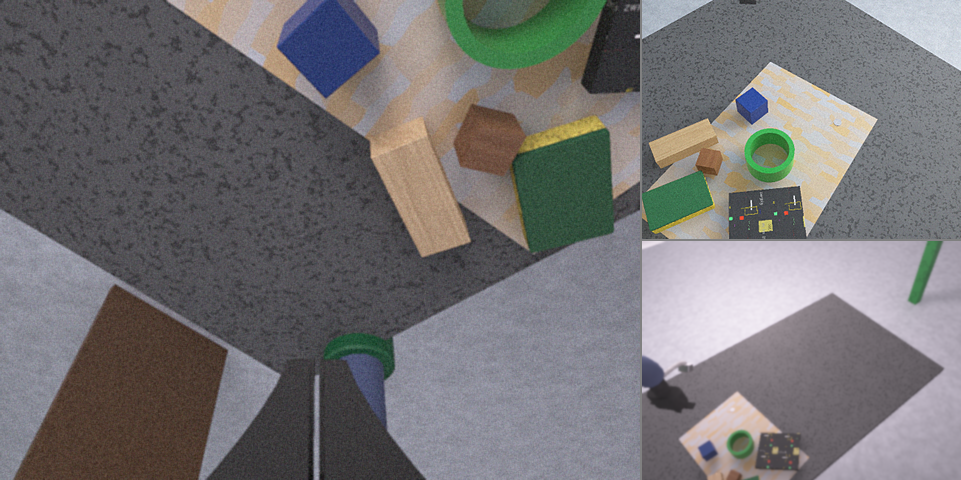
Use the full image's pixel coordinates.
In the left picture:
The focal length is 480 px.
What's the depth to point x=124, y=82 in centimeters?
About 39.1 centimetres.

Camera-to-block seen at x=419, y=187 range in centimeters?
About 40.6 centimetres.

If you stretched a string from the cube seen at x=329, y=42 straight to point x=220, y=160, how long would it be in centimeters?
About 16.5 centimetres.

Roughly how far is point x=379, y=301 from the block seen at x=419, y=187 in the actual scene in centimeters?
About 18.5 centimetres.

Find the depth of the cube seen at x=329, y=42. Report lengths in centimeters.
About 31.5 centimetres.

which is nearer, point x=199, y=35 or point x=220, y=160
Point x=199, y=35.

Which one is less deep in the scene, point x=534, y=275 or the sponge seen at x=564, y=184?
The sponge seen at x=564, y=184.

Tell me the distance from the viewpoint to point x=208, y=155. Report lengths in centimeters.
About 43.3 centimetres.

